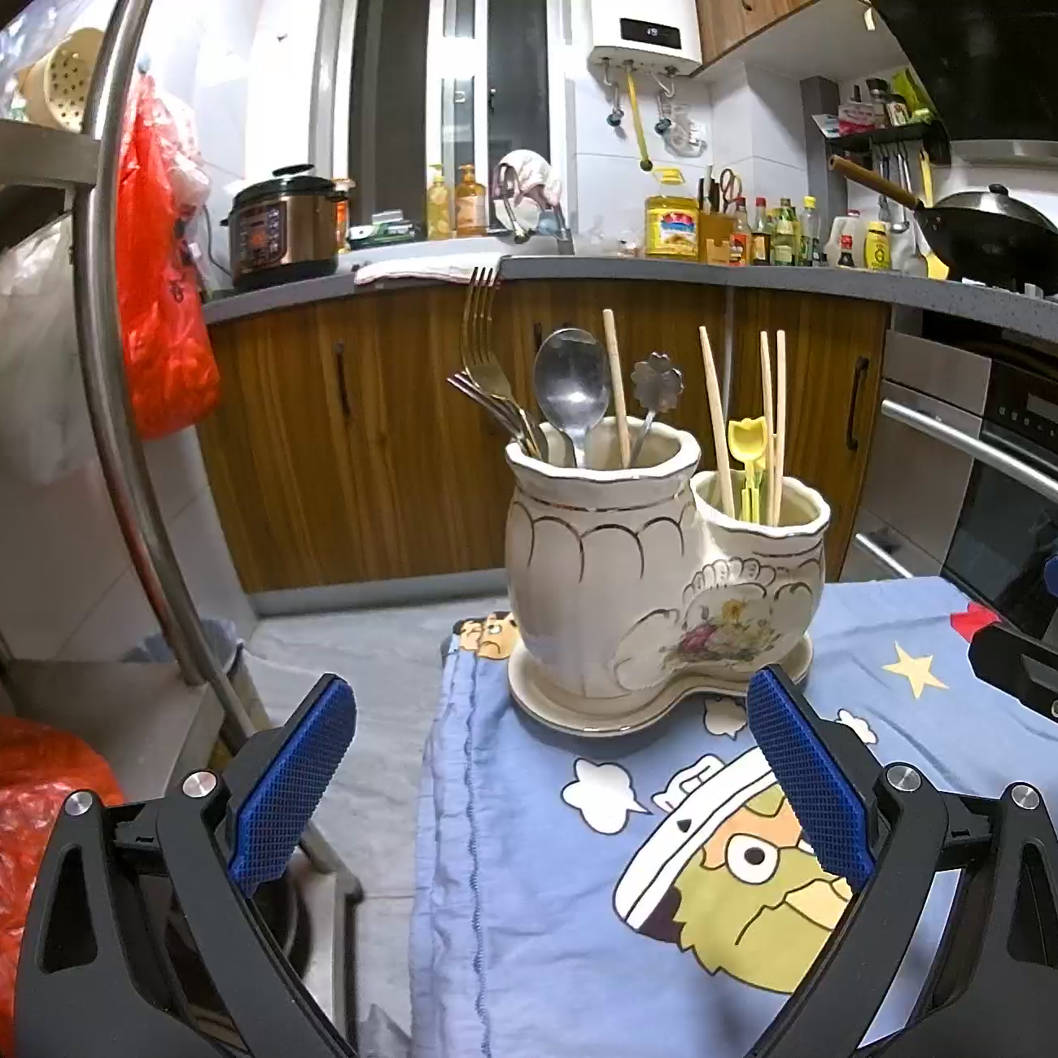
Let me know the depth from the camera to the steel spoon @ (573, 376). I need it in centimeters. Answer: 23.0 cm
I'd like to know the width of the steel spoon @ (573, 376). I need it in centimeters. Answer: 3.5 cm
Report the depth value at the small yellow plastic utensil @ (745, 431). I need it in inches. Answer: 10.5 in
